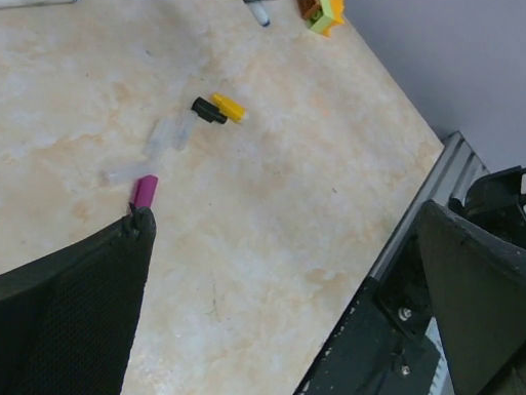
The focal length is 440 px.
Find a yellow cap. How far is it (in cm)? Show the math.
Pixel: (232, 110)
Edges: (211, 95), (244, 118)
Size in the image = √((244 − 211)² + (118 − 95)²) = 40 px
Physical size ≈ 3.8 cm
Distance = focal length × physical size ÷ size in the image = 440 × 3.8 ÷ 40 = 41.8 cm
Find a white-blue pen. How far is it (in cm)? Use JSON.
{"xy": [258, 13], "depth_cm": 31.8}
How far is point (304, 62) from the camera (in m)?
0.565
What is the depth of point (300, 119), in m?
0.507
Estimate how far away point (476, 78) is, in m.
0.699
